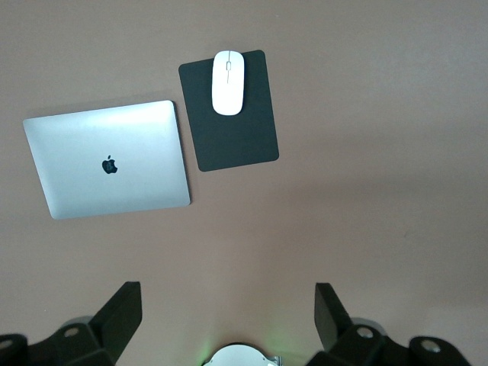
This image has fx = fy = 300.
Question: Between the silver laptop at x=110, y=160 and the white mouse at x=227, y=74, which one is actually smaller?
Answer: The white mouse

Question: in the photo, does the white mouse at x=227, y=74 have to go down or up to get to the silver laptop at x=110, y=160?
Answer: Down

Question: I'm trying to figure out the layout here. Is the white mouse at x=227, y=74 on the left or the right of the silver laptop at x=110, y=160 in the photo?
Answer: Right

